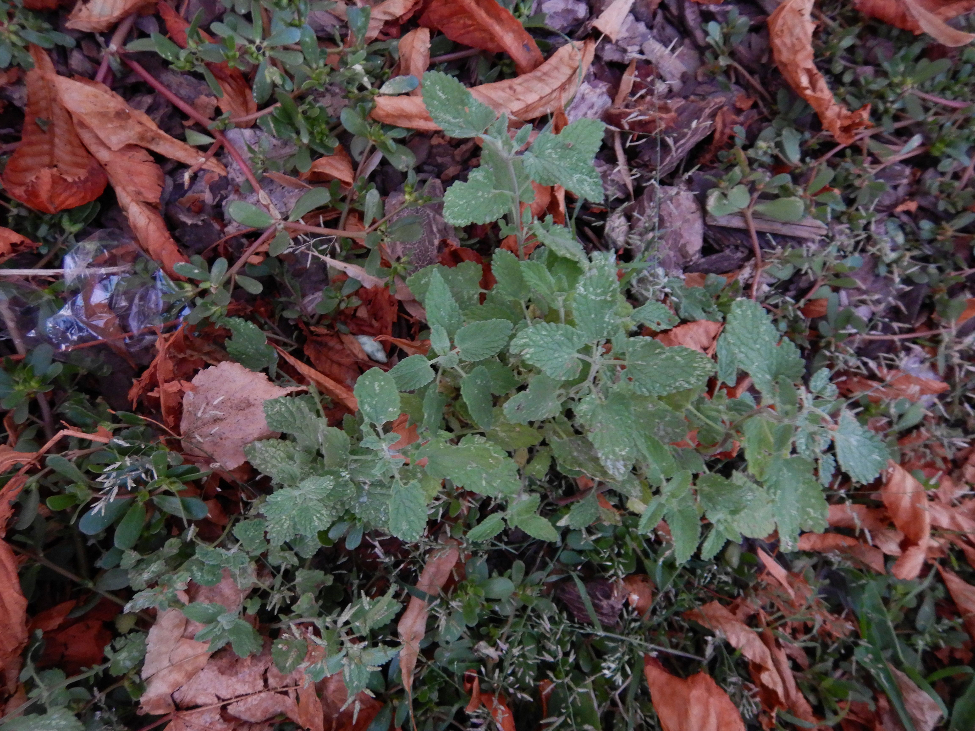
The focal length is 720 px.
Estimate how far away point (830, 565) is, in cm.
47.1
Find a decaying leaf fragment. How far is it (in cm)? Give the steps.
Position in the image: (504, 93)
Endpoints: (373, 118), (588, 67)
Apparent span = √((588 − 373)² + (118 − 67)²) = 221 px
Physical span ≈ 12.8 cm
Distance = focal length × physical span ÷ apparent span = 720 × 12.8 ÷ 221 = 41.7 cm
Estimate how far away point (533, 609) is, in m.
0.42
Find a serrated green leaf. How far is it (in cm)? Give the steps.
Position in the image: (474, 466)
Endpoints: (421, 450), (521, 481)
Apparent span = √((521 − 421)² + (481 − 450)²) = 105 px
Physical span ≈ 4.5 cm
Distance = focal length × physical span ÷ apparent span = 720 × 4.5 ÷ 105 = 30.9 cm
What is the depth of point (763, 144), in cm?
44.5
